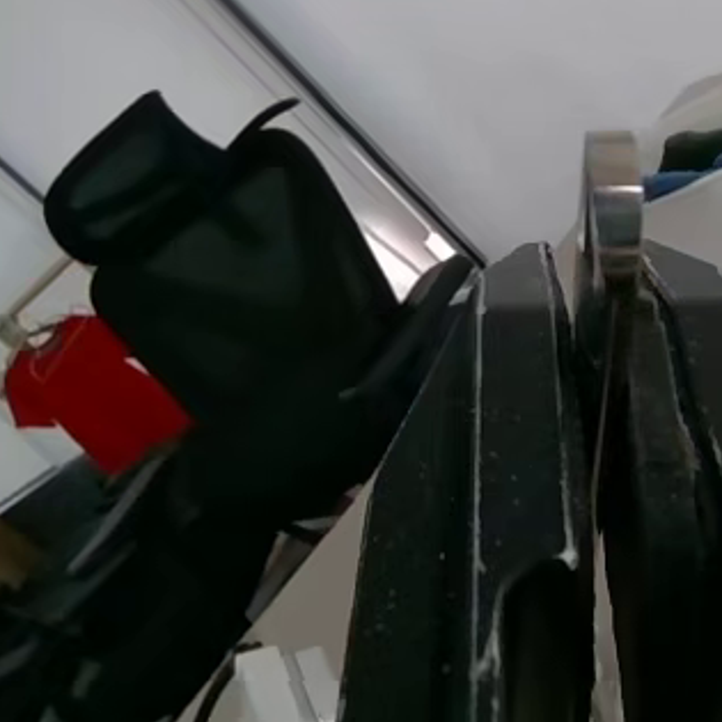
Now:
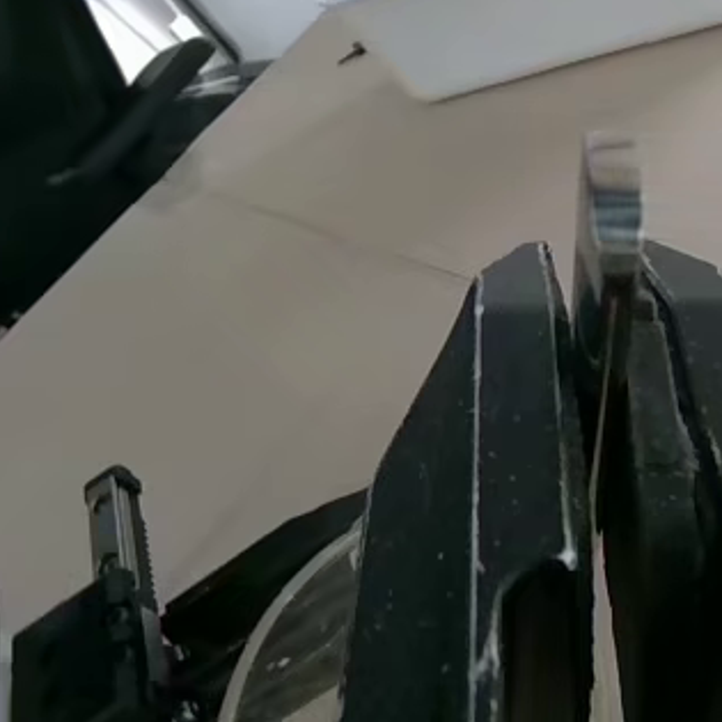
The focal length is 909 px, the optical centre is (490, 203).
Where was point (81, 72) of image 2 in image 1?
[358, 294]
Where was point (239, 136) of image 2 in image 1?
hidden
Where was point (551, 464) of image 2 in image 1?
on the gripper
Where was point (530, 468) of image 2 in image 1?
on the gripper
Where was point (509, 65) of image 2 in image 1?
out of view
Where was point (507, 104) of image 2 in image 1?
out of view
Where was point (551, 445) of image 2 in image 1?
on the gripper
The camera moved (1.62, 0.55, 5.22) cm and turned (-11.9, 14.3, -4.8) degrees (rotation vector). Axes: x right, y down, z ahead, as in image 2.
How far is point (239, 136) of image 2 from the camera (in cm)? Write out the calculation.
Match in image 1: hidden, so can't triangulate
Depth by eye ≈ 68.7 cm
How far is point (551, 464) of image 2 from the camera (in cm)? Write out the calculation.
Match in image 1: it moves with the camera, so can't triangulate
Depth by eye ≈ 6.1 cm
